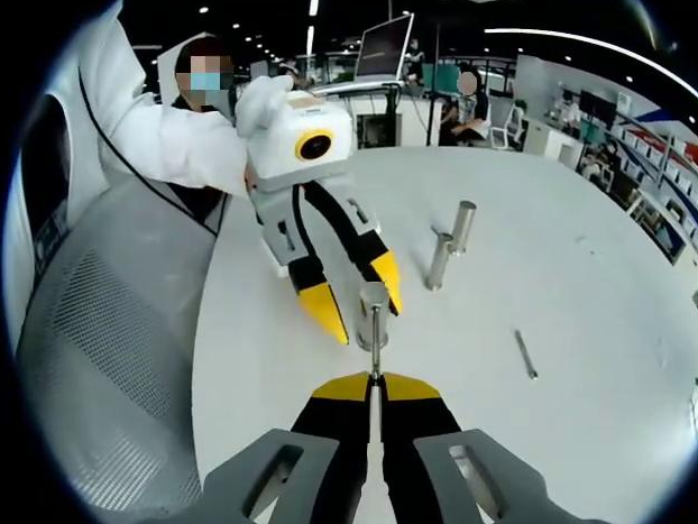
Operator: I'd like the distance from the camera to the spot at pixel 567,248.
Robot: ~26 cm
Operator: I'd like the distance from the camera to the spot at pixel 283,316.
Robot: ~22 cm
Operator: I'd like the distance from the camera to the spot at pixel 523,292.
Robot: ~21 cm
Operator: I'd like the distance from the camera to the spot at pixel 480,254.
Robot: ~26 cm
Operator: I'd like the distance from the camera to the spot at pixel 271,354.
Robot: ~19 cm
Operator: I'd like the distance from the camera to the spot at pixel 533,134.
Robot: ~211 cm
